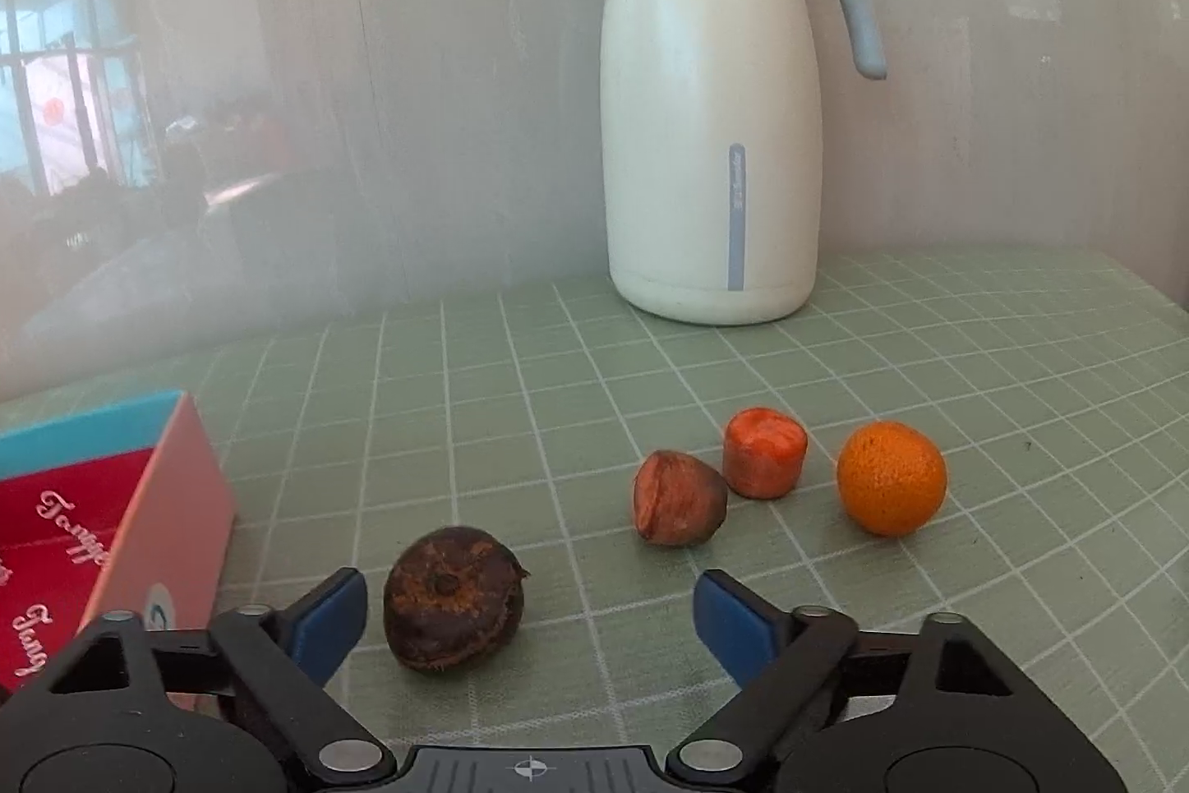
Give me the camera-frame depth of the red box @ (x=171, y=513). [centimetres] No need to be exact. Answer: 17 cm.
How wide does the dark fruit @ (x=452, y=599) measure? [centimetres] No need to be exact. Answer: 4 cm.
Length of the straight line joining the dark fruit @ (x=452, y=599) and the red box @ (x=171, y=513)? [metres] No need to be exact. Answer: 0.09 m.
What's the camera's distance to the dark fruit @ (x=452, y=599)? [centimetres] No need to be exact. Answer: 16 cm.
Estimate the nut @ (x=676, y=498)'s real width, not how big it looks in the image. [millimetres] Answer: 30 mm.
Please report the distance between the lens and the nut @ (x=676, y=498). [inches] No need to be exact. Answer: 7 in.
